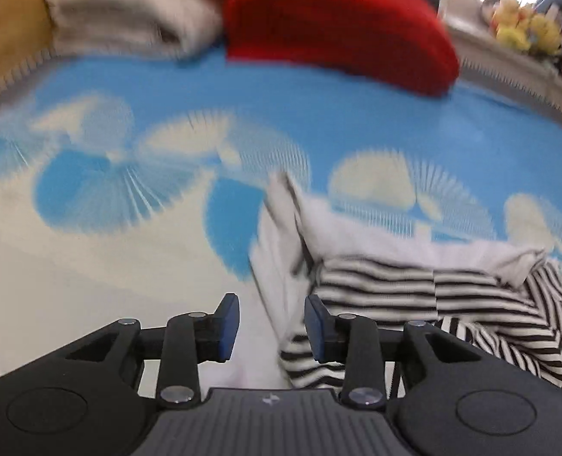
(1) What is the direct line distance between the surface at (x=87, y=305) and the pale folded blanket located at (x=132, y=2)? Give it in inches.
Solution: 26.7 inches
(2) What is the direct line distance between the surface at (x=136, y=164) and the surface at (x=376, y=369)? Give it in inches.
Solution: 17.1 inches
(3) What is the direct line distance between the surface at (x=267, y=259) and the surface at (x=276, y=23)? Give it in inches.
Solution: 21.5 inches
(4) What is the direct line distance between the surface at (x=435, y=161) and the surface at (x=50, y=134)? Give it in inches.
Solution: 27.2 inches
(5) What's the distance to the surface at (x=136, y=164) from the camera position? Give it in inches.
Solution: 16.5 inches
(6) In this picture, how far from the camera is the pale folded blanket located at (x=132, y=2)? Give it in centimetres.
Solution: 54.9 centimetres
